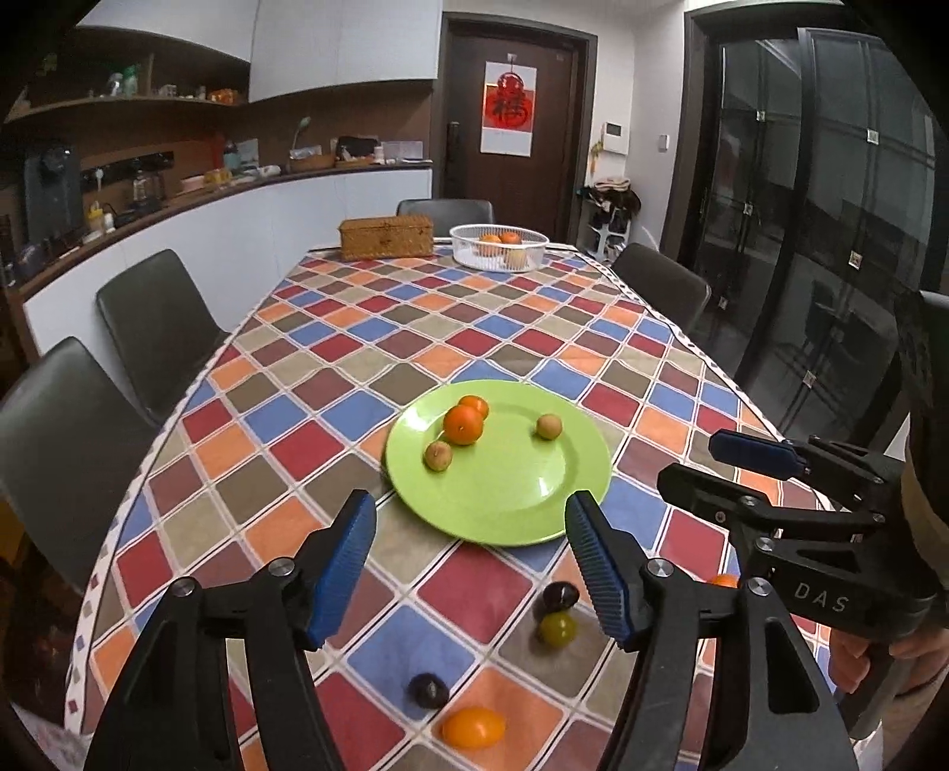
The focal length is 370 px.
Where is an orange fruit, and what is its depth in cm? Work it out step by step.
Pixel: (462, 424)
Edges: (442, 425), (483, 425)
Apparent span = 483 - 442 = 41 px
Real span ≈ 4.0 cm
Depth = focal length · real span / apparent span = 370 · 4.0 / 41 = 36.1 cm
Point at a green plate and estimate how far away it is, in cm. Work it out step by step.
Pixel: (502, 491)
Edges: (385, 449), (610, 477)
Apparent span = √((610 - 385)² + (477 - 449)²) = 227 px
Real span ≈ 21.8 cm
Depth = focal length · real span / apparent span = 370 · 21.8 / 227 = 35.5 cm
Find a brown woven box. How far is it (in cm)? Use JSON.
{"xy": [373, 236], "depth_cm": 87.4}
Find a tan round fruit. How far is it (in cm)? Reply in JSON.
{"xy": [548, 424], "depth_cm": 38.2}
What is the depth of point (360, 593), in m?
0.246
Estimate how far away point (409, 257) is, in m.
0.926
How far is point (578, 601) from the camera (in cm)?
23.7
